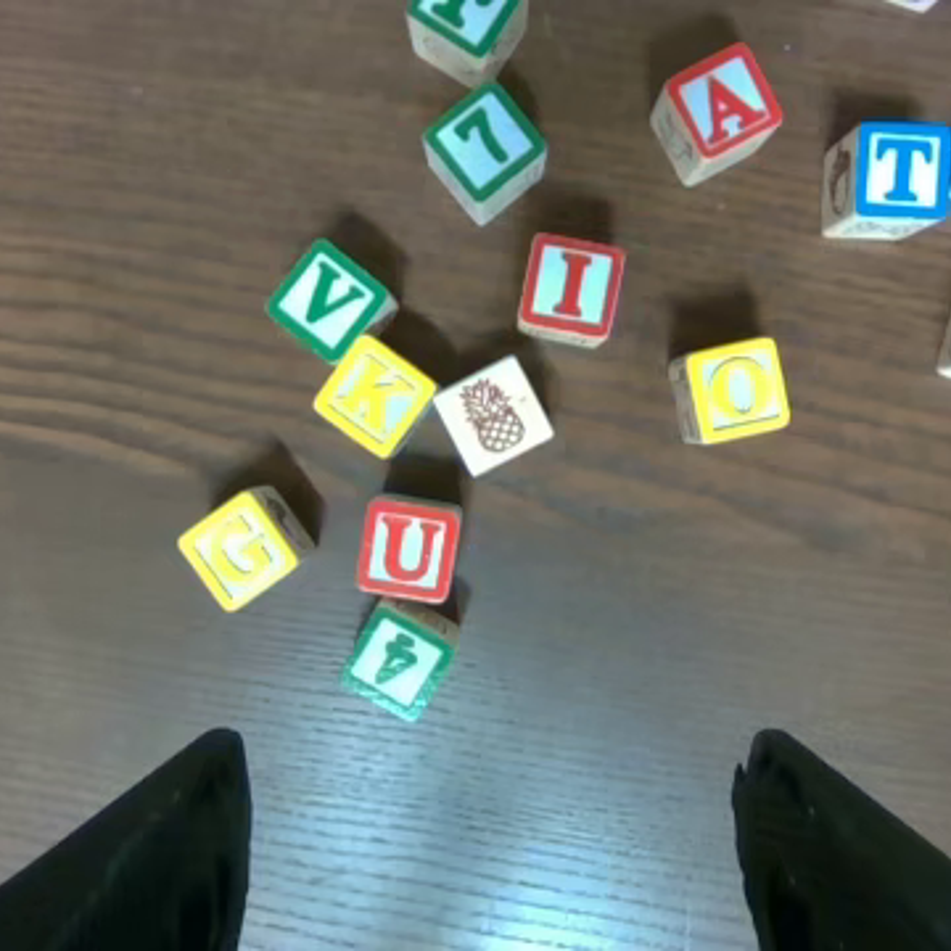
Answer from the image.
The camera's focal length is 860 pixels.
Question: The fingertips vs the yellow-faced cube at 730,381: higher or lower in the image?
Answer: Lower

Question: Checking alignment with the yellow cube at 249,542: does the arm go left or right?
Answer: left

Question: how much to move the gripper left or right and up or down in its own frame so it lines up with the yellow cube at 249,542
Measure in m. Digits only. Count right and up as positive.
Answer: [-0.077, -0.071]

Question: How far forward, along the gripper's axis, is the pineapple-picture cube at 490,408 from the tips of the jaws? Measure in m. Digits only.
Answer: 0.189

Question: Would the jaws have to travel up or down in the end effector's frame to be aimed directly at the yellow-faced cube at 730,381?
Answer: down

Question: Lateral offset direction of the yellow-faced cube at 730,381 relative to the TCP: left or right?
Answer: right

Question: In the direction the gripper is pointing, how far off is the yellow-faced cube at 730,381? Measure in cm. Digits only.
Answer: 19.2

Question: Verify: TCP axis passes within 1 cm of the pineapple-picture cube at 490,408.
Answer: No

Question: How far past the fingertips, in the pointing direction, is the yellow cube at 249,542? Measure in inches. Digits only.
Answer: 6.8

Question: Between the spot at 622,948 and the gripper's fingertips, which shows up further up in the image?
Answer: The gripper's fingertips

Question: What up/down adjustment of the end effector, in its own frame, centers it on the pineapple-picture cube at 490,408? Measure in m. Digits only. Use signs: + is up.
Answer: -0.030

